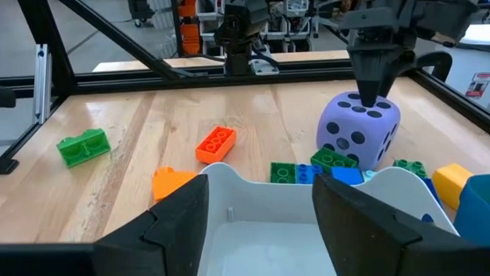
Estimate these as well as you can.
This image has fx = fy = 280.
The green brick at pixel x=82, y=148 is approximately 35 mm in width.
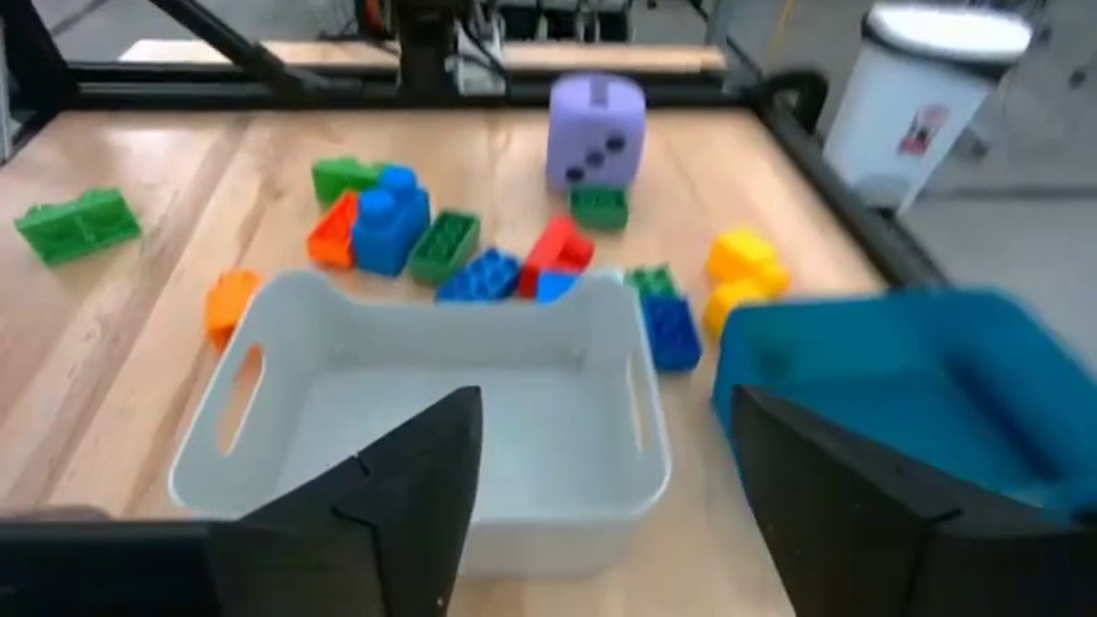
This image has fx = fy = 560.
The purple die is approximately 77 mm in width.
